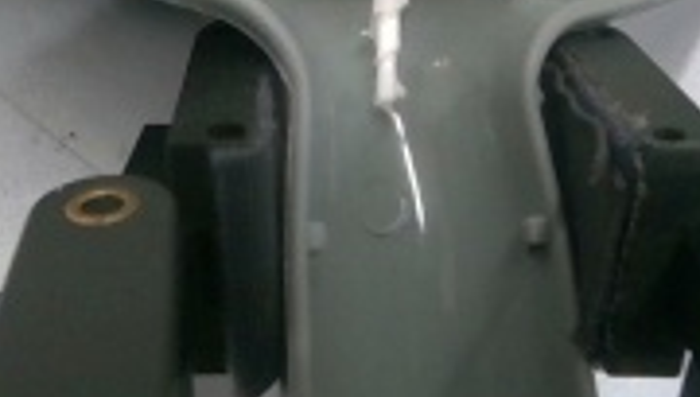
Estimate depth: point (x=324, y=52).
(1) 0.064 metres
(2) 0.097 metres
(2) 0.097 metres
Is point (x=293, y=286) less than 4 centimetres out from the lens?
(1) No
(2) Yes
(1) No
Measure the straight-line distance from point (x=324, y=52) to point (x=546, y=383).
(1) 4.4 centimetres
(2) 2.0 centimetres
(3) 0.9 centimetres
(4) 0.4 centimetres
(1) 4.4 centimetres
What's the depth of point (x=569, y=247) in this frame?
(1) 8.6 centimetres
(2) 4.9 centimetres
(1) 8.6 centimetres
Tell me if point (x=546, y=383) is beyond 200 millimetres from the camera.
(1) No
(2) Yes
(1) No
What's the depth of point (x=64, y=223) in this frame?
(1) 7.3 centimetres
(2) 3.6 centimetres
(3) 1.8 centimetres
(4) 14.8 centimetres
(1) 7.3 centimetres
